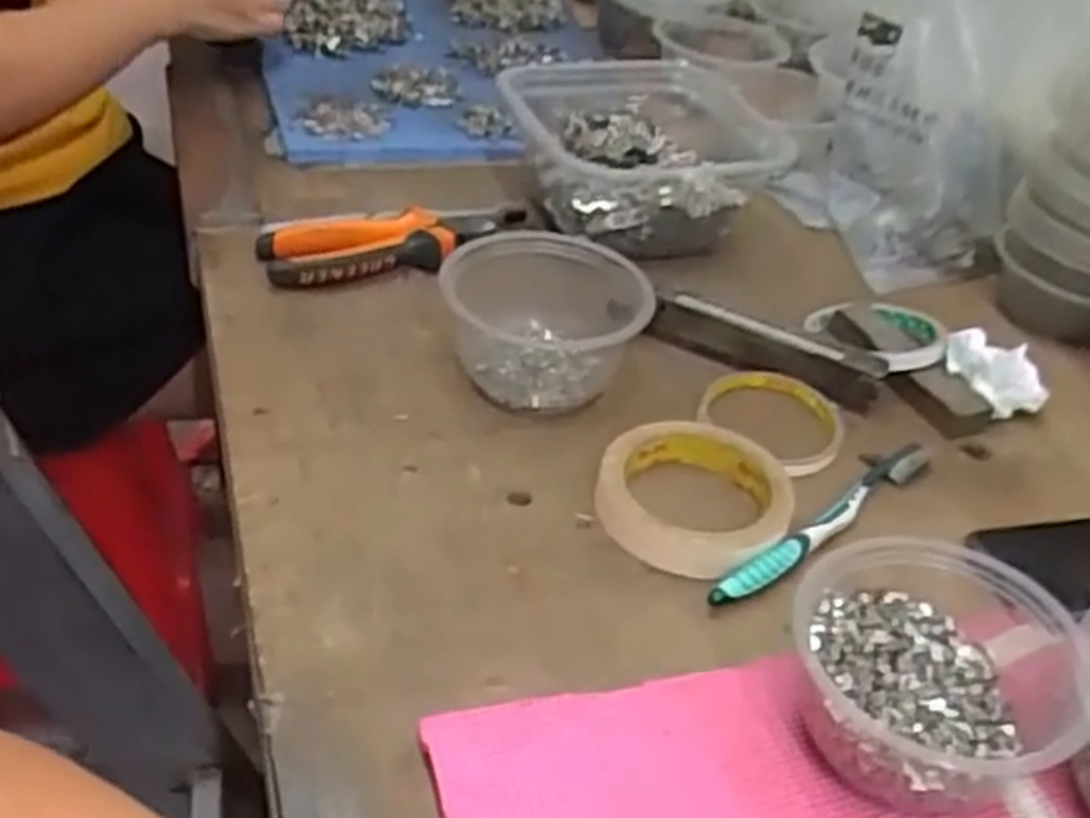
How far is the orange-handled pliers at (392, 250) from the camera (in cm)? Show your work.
Edges: (255, 252), (528, 223)
Real size across the view ~ 17.7 cm
Apparent size = sqrt((528 - 255)**2 + (252 - 223)**2) = 275 px
Focal length ~ 1090 px
Distance from the camera = focal length * real size / apparent size = 1090 * 17.7 / 275 = 70.2 cm
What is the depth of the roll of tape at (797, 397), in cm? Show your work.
Edges: (707, 385), (834, 460)
Real size across the view ~ 8.5 cm
Apparent size = sqrt((834 - 707)**2 + (460 - 385)**2) = 147 px
Distance from the camera = focal length * real size / apparent size = 1090 * 8.5 / 147 = 63.0 cm
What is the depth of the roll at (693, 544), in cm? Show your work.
Edges: (593, 500), (795, 500)
Real size across the view ~ 10.3 cm
Apparent size = 795 - 593 = 202 px
Distance from the camera = focal length * real size / apparent size = 1090 * 10.3 / 202 = 55.6 cm
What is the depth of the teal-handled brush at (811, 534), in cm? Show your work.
Edges: (712, 607), (921, 446)
Real size across the view ~ 13.7 cm
Apparent size = sqrt((921 - 712)**2 + (607 - 446)**2) = 264 px
Distance from the camera = focal length * real size / apparent size = 1090 * 13.7 / 264 = 56.6 cm
